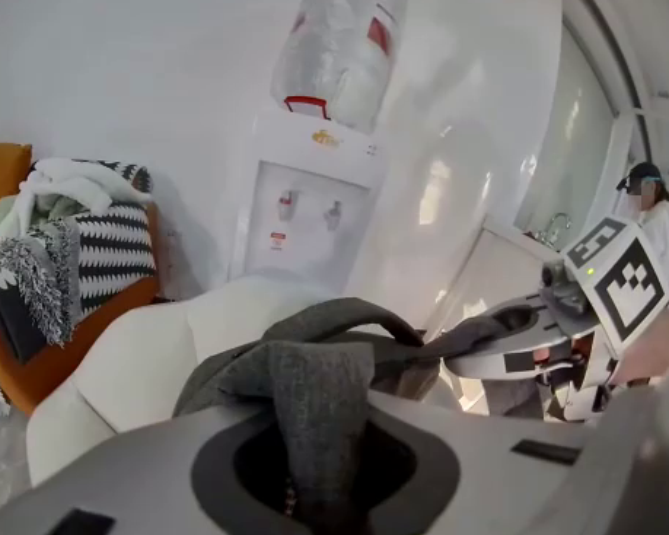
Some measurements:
Point to a grey strap, then give the depth in centimetres. If something is missing from the image, reply 'N/A'.
(315, 400), 6.3 cm

From where this photo was taken, how far away is the surface at (198, 283), in centimetres? Number only.
75.9

